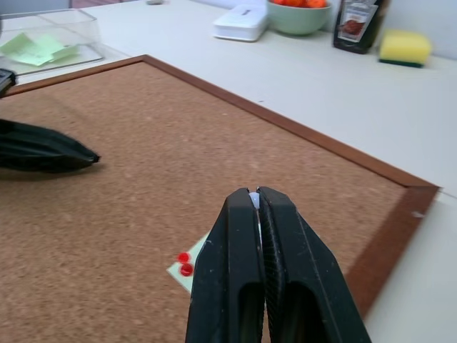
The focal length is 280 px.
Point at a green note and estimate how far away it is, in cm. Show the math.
Location: (43, 50)
Edges: (37, 66), (39, 38)
Span in pixels = sqrt((39 - 37)^2 + (66 - 38)^2) = 28 px
Actual span ≈ 4.0 cm
Distance from the camera = focal length * actual span / span in pixels = 280 * 4.0 / 28 = 40.0 cm
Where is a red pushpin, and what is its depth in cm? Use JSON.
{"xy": [186, 269], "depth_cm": 15.1}
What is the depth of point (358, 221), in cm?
18.4
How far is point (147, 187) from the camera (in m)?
0.200
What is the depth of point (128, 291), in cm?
14.1
